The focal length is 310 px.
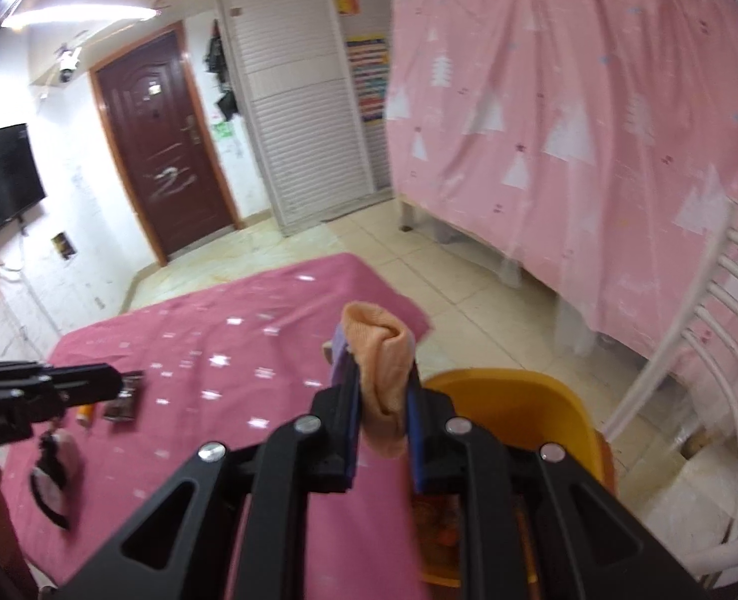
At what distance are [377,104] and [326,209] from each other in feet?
2.919

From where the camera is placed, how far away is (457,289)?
4.581 ft

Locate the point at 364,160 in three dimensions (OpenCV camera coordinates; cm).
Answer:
(-4.0, -103.0, 212.7)

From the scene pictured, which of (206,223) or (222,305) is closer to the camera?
(222,305)

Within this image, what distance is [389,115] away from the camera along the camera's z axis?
1.497m

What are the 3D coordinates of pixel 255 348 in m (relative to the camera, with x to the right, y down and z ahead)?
(-0.097, 0.041, 0.251)

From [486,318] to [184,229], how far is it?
8.386ft

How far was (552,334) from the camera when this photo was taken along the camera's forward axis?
3.519ft

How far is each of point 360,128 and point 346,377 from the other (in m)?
2.247

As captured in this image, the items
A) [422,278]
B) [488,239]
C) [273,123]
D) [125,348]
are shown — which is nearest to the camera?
[125,348]

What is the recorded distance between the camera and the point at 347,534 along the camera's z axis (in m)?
0.126

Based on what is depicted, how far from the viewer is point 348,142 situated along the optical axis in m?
2.012

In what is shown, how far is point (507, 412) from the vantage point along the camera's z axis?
326 millimetres

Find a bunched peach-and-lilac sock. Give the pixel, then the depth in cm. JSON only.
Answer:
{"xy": [383, 360], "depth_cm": 10.3}

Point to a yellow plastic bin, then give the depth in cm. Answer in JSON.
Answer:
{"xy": [566, 405], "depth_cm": 26.2}

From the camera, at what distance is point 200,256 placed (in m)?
2.319

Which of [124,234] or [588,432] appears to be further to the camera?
[124,234]

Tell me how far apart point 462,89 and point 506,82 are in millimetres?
227

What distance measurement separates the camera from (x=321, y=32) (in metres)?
1.464
